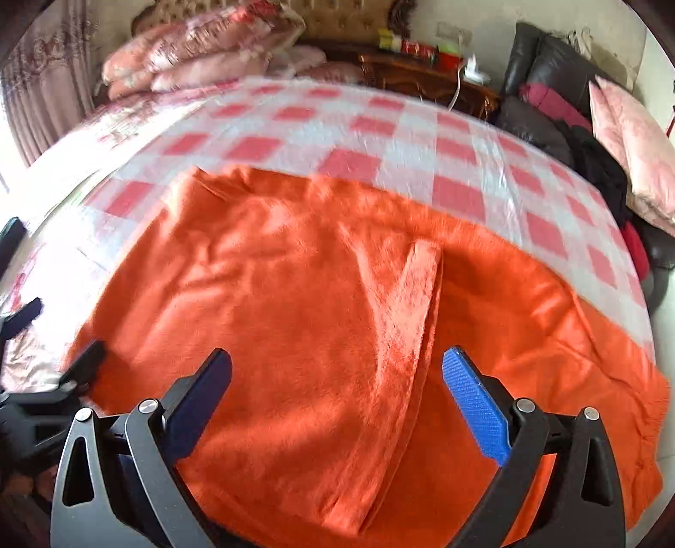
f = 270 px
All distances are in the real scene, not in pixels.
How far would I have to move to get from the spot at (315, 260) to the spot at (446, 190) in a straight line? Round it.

about 15cm

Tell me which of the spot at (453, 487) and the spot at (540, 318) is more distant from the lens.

the spot at (540, 318)

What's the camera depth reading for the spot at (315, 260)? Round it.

about 16cm

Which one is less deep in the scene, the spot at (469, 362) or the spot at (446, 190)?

the spot at (469, 362)

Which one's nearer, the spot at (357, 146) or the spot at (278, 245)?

the spot at (278, 245)

